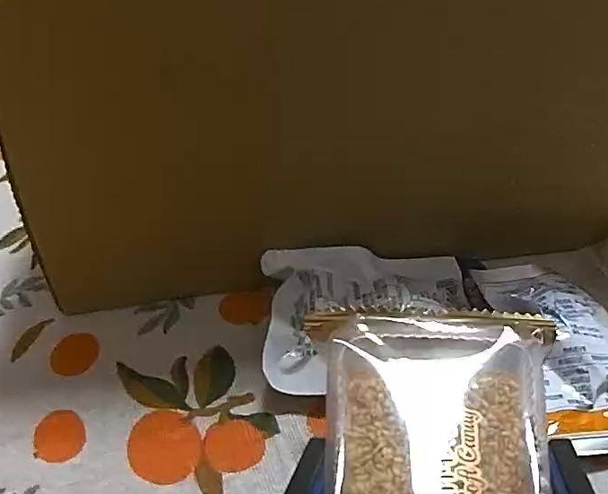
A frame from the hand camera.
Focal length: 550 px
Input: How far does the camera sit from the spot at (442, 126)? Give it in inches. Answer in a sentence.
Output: The spot at (442, 126) appears at a camera distance of 6.8 inches.
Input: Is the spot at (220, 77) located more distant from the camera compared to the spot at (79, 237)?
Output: no
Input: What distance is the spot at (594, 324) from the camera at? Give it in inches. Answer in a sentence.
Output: From where the picture was taken, the spot at (594, 324) is about 6.4 inches away.
